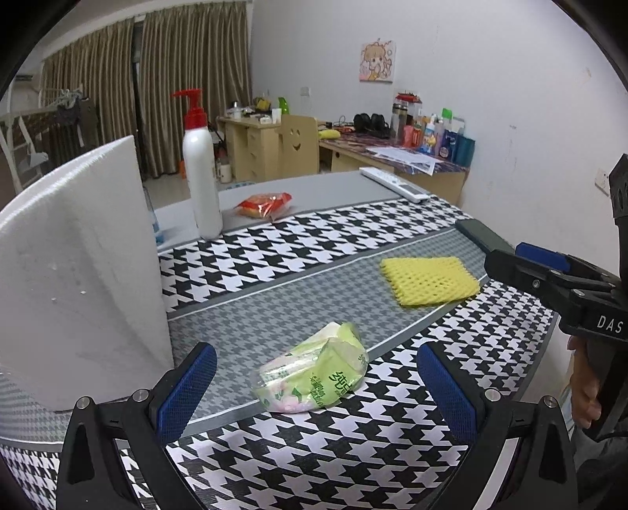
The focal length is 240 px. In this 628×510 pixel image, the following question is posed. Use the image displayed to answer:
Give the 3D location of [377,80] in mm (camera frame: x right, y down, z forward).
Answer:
(375, -1188, 1104)

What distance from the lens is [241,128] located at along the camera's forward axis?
2.051 meters

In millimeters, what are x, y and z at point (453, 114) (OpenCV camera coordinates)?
(656, -763, 838)

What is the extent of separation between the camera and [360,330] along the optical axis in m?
0.206

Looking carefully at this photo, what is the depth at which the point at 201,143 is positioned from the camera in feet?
0.734

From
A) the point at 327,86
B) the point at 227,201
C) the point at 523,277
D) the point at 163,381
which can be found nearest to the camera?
the point at 163,381

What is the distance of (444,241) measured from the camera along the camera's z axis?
332mm

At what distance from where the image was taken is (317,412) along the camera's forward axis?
0.488 ft

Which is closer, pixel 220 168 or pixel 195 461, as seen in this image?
pixel 195 461

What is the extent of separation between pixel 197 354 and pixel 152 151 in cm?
371.2

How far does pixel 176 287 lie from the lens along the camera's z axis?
0.231 metres

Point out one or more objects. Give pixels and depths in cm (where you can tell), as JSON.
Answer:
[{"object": "white foam box", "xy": [75, 274]}, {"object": "green tissue pack", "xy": [314, 372], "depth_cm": 14.5}]

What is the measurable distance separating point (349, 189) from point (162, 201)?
2469mm

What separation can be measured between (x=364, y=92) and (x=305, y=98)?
30.79 inches

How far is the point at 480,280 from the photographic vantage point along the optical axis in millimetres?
266

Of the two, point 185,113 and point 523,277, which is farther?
point 185,113

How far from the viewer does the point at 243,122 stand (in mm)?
1694

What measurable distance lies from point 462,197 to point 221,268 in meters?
1.162
